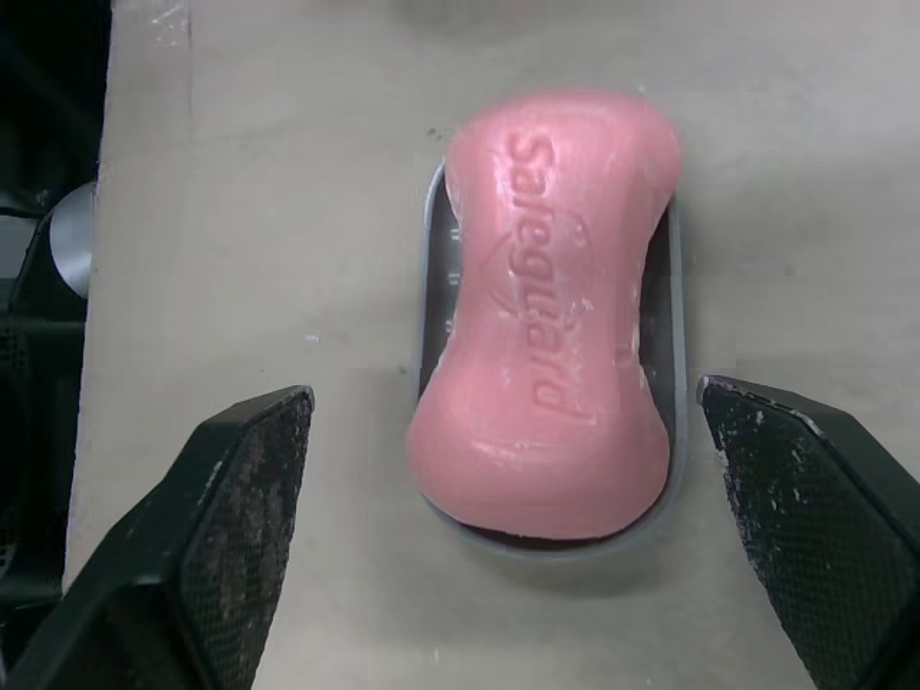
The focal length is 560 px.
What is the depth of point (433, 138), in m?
0.14
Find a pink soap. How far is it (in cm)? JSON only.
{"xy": [554, 367], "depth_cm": 9.2}
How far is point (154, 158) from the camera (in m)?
0.16
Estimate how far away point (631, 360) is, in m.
0.10
